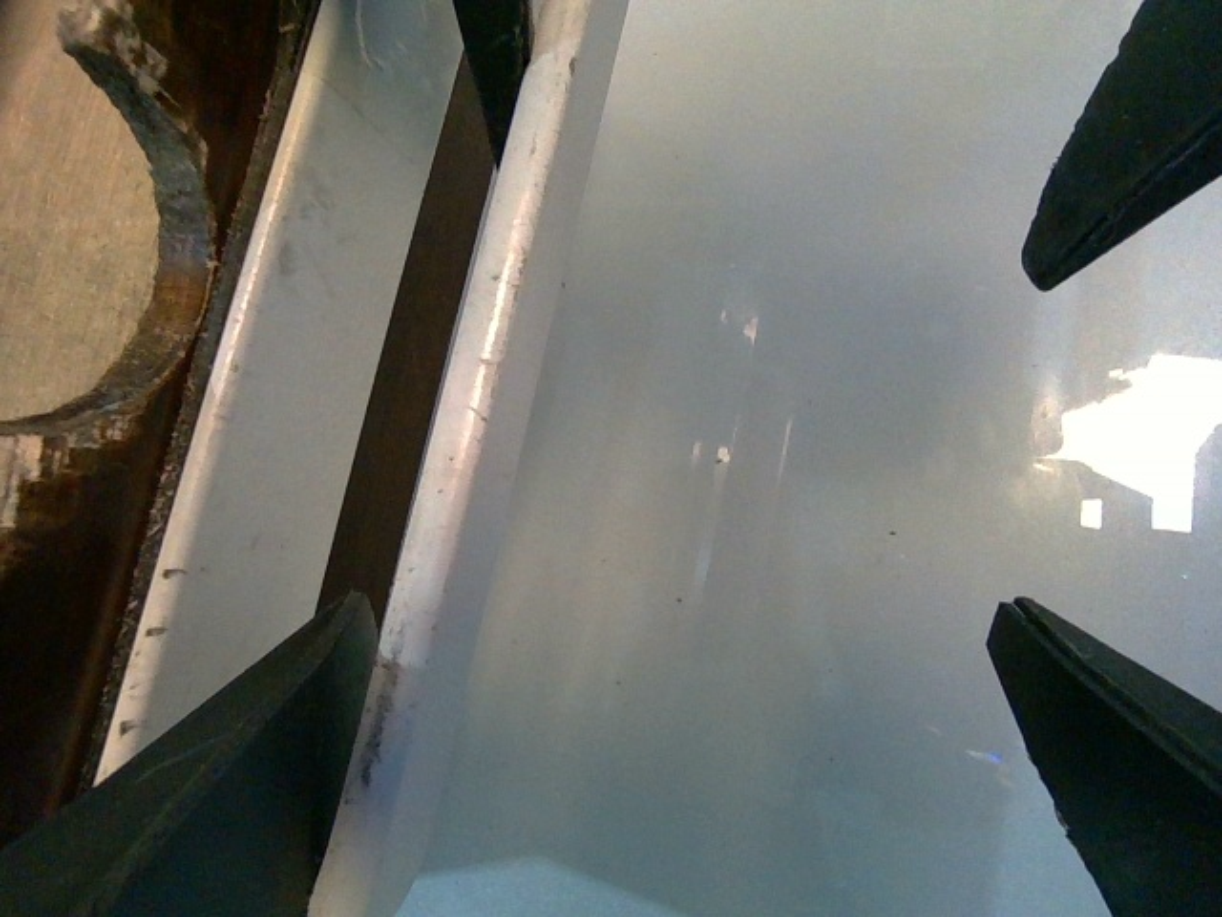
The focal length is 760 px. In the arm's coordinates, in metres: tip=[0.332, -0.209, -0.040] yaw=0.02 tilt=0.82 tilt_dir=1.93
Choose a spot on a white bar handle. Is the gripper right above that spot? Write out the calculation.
White bar handle: pixel (487, 440)
Spot straight below the gripper: (787, 645)
Gap right in the image ~ -0.016 m
Gap up in the image ~ 0.020 m
Image right, in the arm's axes = (cos(yaw), sin(yaw)) = (cos(0.02), sin(0.02)) = (1.000, 0.020)
Image up, in the arm's axes = (-sin(yaw), cos(yaw)) = (-0.020, 1.000)
Move = gap right * image right + gap up * image up = -0.016 * (1.000, 0.020) + 0.020 * (-0.020, 1.000) = (-0.016, 0.020) m
Goal = tip + move = (0.332, -0.209) + (-0.016, 0.020) = (0.316, -0.189) m
Length of the move = sqrt((-0.016)**2 + 0.020**2) = 0.026 m
Lined up (within 0.02 m)? 0.026 >= 0.02, so no
